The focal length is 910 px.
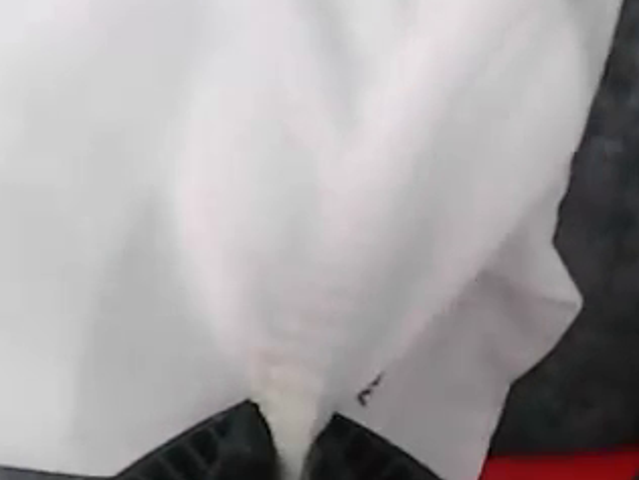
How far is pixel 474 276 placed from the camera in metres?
0.125

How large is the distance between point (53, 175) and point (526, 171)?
0.207ft

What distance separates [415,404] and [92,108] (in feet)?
0.199

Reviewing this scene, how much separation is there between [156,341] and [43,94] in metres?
0.037

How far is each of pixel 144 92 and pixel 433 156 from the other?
3.9cm

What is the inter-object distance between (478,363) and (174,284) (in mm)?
44

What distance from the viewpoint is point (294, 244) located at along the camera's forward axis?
125 mm

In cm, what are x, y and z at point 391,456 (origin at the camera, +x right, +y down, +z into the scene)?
(0.9, 2.7, 11.2)

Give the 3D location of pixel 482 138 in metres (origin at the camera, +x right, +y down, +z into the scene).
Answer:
(0.021, -0.013, 0.119)

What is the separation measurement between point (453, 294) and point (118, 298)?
0.047 meters

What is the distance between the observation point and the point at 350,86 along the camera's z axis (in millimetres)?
120

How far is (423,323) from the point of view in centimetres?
12.6

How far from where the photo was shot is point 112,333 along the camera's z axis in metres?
0.129

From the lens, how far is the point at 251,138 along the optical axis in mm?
122

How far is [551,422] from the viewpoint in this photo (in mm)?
139

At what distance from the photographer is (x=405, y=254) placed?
0.123 metres

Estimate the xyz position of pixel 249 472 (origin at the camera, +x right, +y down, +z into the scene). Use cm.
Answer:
(-0.9, 2.9, 11.5)

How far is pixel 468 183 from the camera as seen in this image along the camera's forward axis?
121 millimetres
